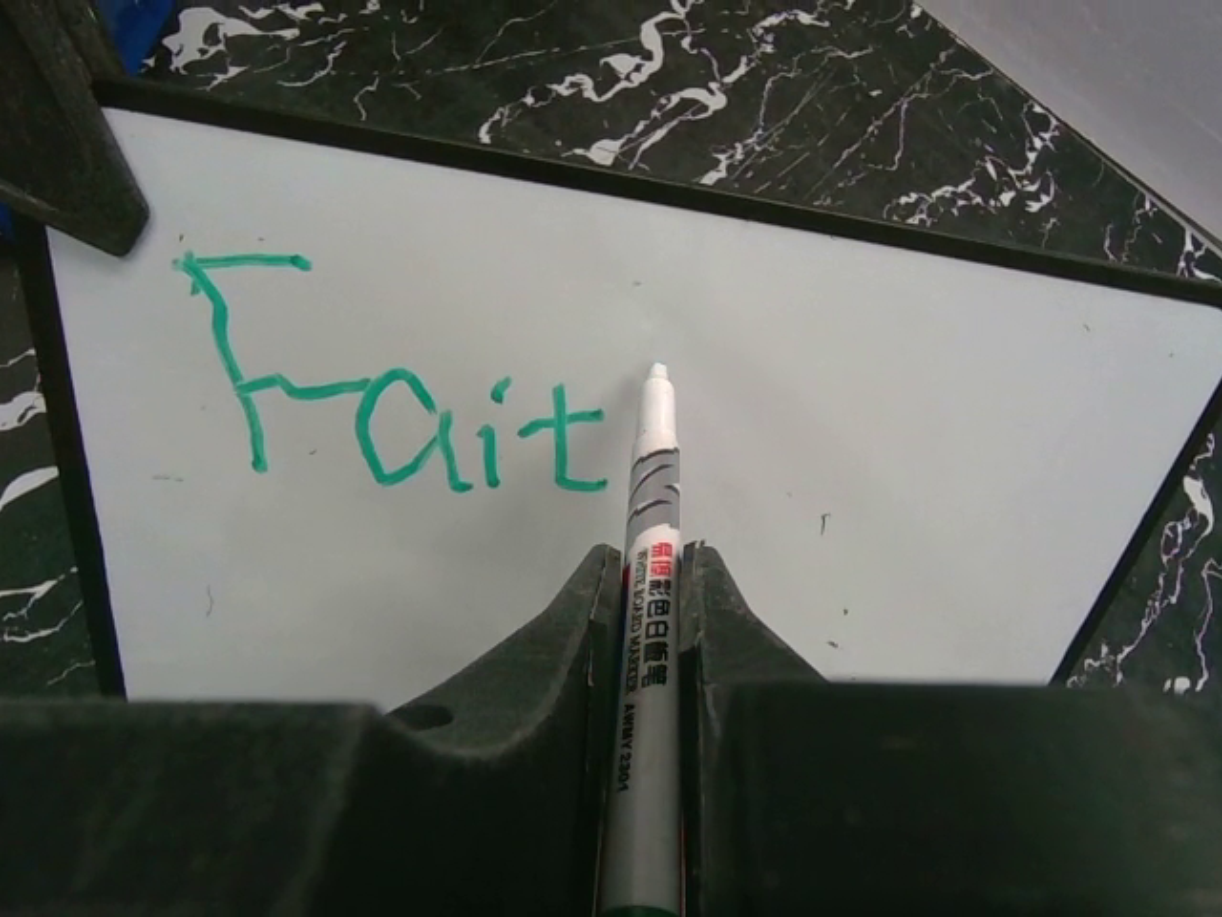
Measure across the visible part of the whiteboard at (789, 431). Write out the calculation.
Actual size ≈ 28.9 cm
Endpoints: (75, 400), (1185, 449)
Size in pixels = √((1185 - 75)² + (449 - 400)²) = 1111 px
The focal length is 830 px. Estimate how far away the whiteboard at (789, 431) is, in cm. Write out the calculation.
Depth = focal length × actual size / size in pixels = 830 × 28.9 / 1111 = 21.6 cm
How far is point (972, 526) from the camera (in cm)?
24.2
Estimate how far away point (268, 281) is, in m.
0.179
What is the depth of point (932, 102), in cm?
50.0
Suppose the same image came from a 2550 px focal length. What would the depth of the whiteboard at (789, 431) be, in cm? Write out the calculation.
Depth = focal length × actual size / size in pixels = 2550 × 28.9 / 1111 = 66.3 cm
